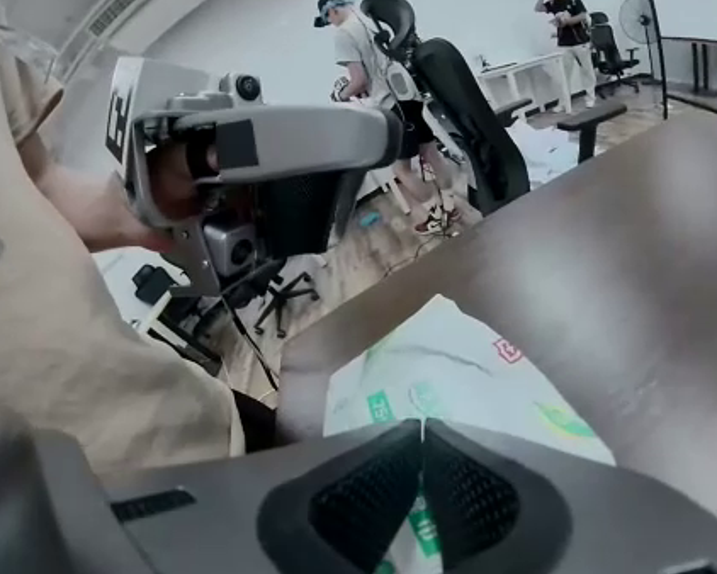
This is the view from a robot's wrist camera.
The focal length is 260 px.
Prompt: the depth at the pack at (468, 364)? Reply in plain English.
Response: About 12.2 cm from the camera.

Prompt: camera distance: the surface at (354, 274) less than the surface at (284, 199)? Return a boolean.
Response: False

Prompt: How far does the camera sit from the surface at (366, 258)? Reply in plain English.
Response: It's roughly 204.2 cm from the lens.

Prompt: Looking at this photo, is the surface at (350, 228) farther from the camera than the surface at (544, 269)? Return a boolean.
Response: True

